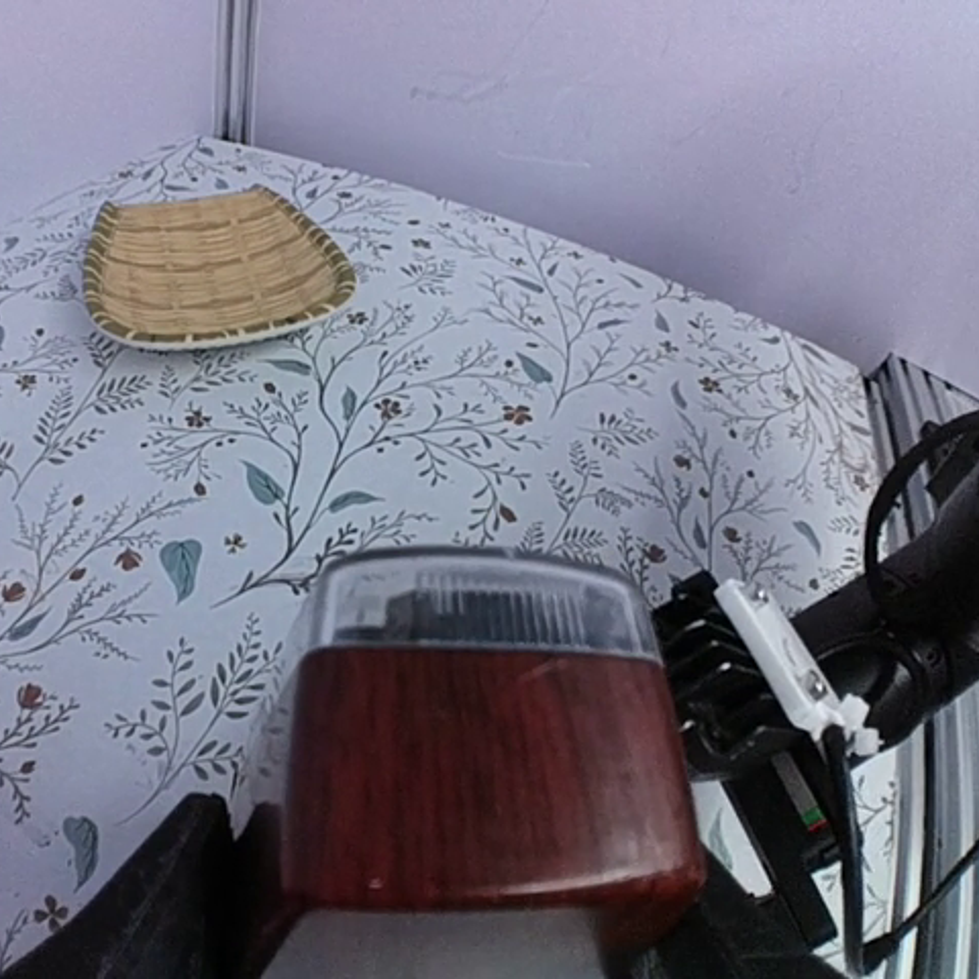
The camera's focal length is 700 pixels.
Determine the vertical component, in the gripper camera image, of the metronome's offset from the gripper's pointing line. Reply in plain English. Seen from the wrist camera, the metronome sits off the gripper axis vertically, at 1.6 inches up.
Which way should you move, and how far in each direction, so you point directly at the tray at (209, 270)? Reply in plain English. For a straight-on approach to the tray, shift the end effector 5.8 inches left and 1.0 inches up.
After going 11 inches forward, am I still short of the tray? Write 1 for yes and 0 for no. 1
